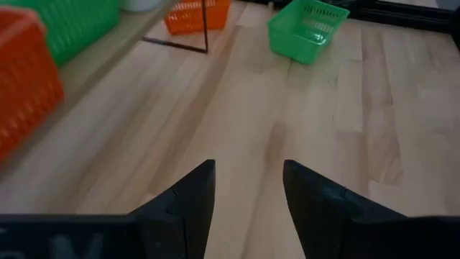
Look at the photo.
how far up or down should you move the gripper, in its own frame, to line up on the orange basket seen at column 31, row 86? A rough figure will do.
up 3 cm
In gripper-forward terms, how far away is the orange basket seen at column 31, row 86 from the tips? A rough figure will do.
about 6 cm
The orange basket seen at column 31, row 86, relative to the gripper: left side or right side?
left
